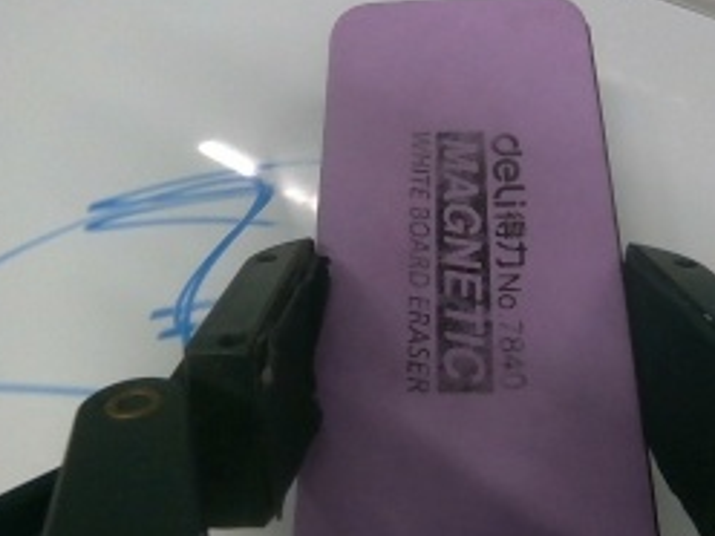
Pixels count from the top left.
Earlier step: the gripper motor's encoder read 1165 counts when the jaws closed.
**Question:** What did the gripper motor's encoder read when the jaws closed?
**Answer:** 1165 counts

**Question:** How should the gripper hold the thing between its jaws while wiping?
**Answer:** Grip its sides firmly and keep it flat.

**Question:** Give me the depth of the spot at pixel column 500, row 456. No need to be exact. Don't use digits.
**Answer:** seventy-nine millimetres

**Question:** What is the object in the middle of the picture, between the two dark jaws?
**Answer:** It is a magnetic whiteboard eraser.

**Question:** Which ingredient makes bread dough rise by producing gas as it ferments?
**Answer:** Yeast

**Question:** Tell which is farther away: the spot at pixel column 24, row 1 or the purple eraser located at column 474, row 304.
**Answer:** the spot at pixel column 24, row 1

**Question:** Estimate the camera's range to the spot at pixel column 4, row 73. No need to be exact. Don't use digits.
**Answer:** one hundred sixty-three millimetres

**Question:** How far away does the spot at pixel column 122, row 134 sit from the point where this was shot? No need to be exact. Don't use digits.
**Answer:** one hundred fifty-three millimetres

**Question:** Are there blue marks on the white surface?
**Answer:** Yes, there are blue marks on it.

